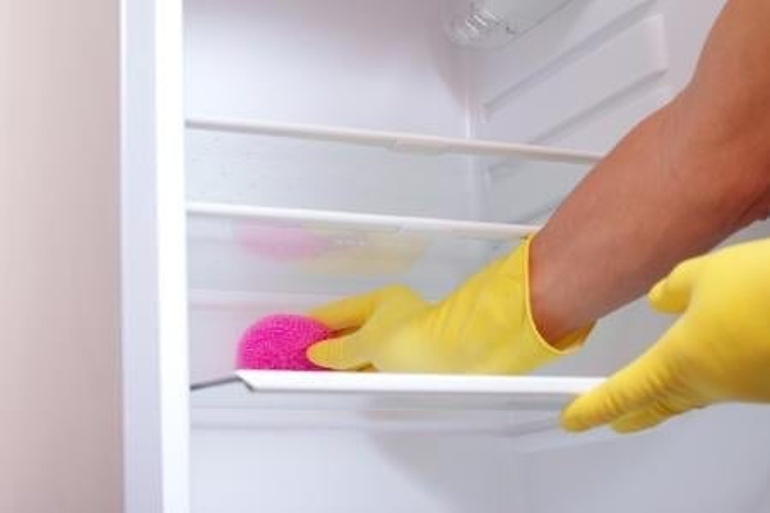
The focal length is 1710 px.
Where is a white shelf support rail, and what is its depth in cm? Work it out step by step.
Position in the image: (396, 141)
Opposite edges: (187, 120), (601, 158)
Size in pixels = √((601 − 187)² + (158 − 120)²) = 416 px
Physical size ≈ 35.7 cm
Depth = focal length × physical size ÷ size in pixels = 1710 × 35.7 ÷ 416 = 146.7 cm
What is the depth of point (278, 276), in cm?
158.8
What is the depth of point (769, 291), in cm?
103.6
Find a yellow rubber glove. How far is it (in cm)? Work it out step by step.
Position in the image: (442, 325)
Opposite edges: (308, 353), (589, 329)
Size in pixels = √((589 − 308)² + (353 − 329)²) = 282 px
Physical size ≈ 23.6 cm
Depth = focal length × physical size ÷ size in pixels = 1710 × 23.6 ÷ 282 = 143.1 cm
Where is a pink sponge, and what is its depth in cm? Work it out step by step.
Position in the image: (281, 342)
Opposite edges: (238, 353), (331, 330)
Size in pixels = √((331 − 238)² + (353 − 330)²) = 96 px
Physical size ≈ 8.7 cm
Depth = focal length × physical size ÷ size in pixels = 1710 × 8.7 ÷ 96 = 155.0 cm
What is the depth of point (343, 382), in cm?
119.1
